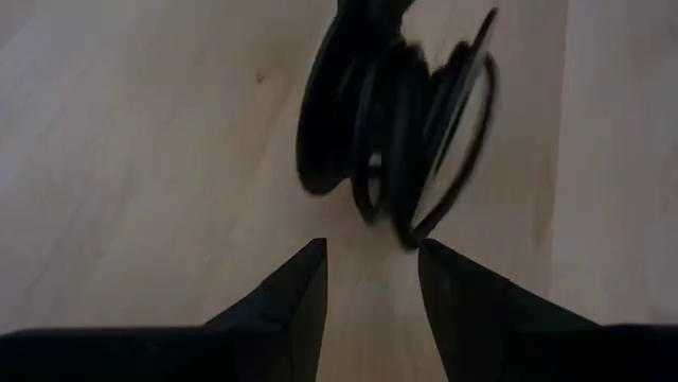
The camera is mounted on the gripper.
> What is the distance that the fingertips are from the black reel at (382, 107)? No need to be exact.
0.05 metres
